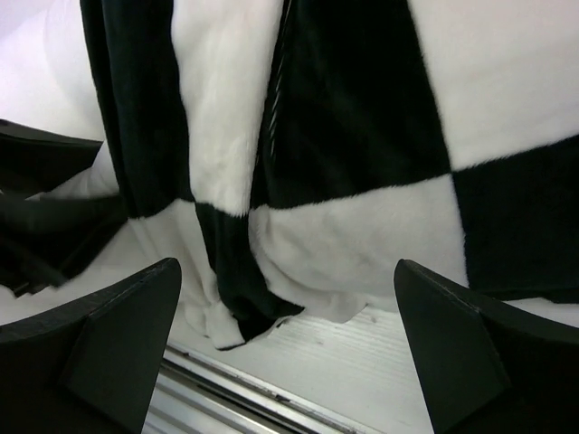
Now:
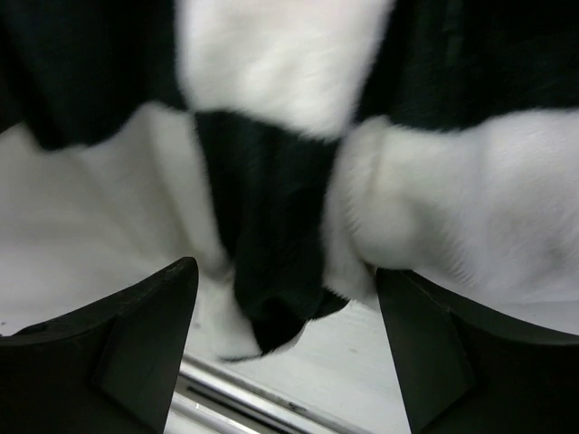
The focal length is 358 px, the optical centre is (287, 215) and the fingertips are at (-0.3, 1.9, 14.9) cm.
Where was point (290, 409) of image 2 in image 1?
[277, 400]
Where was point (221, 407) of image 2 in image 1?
[224, 400]
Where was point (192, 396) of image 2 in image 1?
[201, 392]
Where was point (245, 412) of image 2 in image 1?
[242, 404]
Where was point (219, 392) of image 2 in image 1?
[223, 388]
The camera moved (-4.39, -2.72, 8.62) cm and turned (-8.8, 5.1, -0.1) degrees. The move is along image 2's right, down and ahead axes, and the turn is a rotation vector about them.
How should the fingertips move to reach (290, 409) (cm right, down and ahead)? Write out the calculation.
In image 1: (277, 400)
Lens distortion: small
With the camera's turn undone = (277, 400) rotated by (8.8, -5.1, 0.1) degrees = (246, 336)
Disparity in y = 336 - 409 = -73 px
Pixels from centre = 336 - 215 = 121 px
Depth = (focal length × move down - pixels from centre × move ahead) / disparity = (358 × (-2.72) - 121 × 8.62) / (-73) = (-973.76 - 1043.02) / (-73) = -2016.78 / (-73) = 27.6 cm
Right of the camera = (x - centre x) × depth / focal length = (290 - 287) × 27.6 / 358 = 0.2 cm
Down from the camera = (y - centre y) × depth / focal length = (409 - 215) × 27.6 / 358 = 15.0 cm
From the fingertips = (right, down, depth) - fingertips = (0.2, 15.0, 27.6) - (-0.3, 1.9, 14.9) = (0.5, 13.1, 12.7) cm
Would the fingertips close on that exact spot? no
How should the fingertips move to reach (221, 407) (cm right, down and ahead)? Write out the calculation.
In image 1: (224, 400)
Lens distortion: small
With the camera's turn undone = (224, 400) rotated by (8.8, -5.1, 0.1) degrees = (195, 338)
Disparity in y = 338 - 407 = -69 px
Pixels from centre = 338 - 215 = 123 px
Depth = (focal length × move down - pixels from centre × move ahead) / disparity = (358 × (-2.72) - 123 × 8.62) / (-69) = (-973.76 - 1060.26) / (-69) = -2034.02 / (-69) = 29.5 cm
Right of the camera ≈ -5.5 cm
Down from the camera ≈ 16.0 cm
From the fingertips = (right, down, depth) - fingertips = (-5.5, 16.0, 29.5) - (-0.3, 1.9, 14.9) = (-5.2, 14.1, 14.6) cm
Would the fingertips close on that exact spot? no
